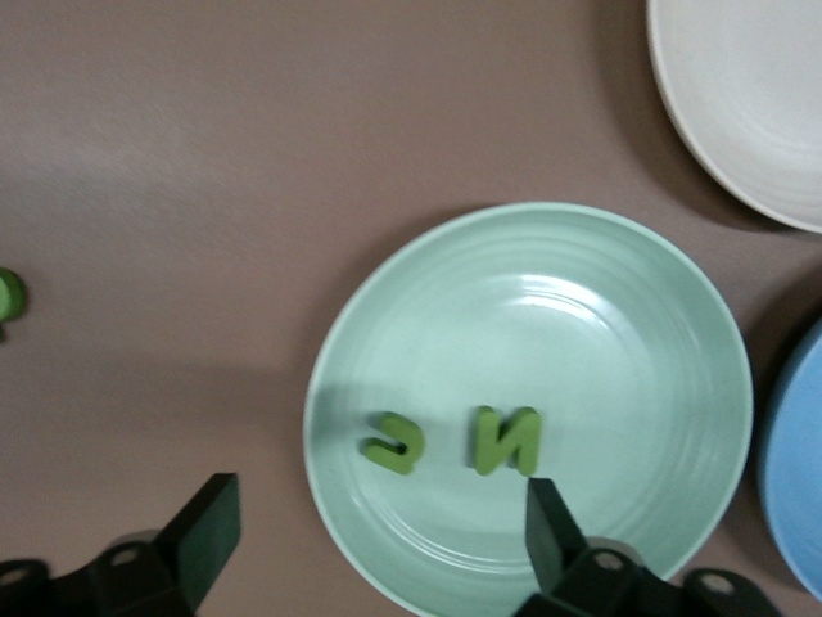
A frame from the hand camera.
If the green plate at (558, 309) swapped spots with whatever lies at the centre of the frame, would the centre item head right or left?
(A) right (B) left

A

To lose sight of the green plate at (558, 309) as quickly as possible by panning, which way should the camera go, left or right?
(A) right (B) left

B

